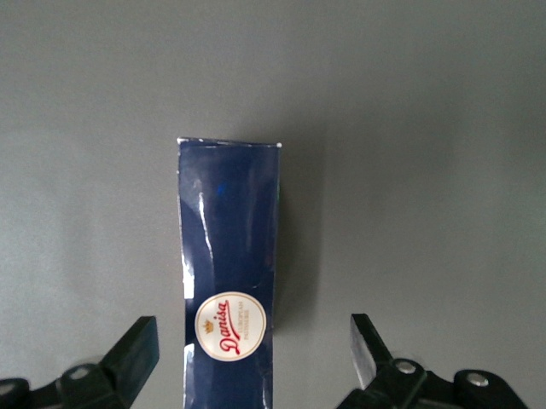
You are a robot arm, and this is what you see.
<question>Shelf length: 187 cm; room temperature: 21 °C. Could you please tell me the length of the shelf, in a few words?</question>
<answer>187 cm</answer>
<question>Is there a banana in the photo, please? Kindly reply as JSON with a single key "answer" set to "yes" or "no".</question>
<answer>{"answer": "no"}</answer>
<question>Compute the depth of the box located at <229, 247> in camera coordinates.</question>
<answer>5.3 inches</answer>
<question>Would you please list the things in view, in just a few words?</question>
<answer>Blue box, black gripper fingers, grey surface</answer>
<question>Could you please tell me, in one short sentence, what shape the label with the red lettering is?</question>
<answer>The label is round.</answer>
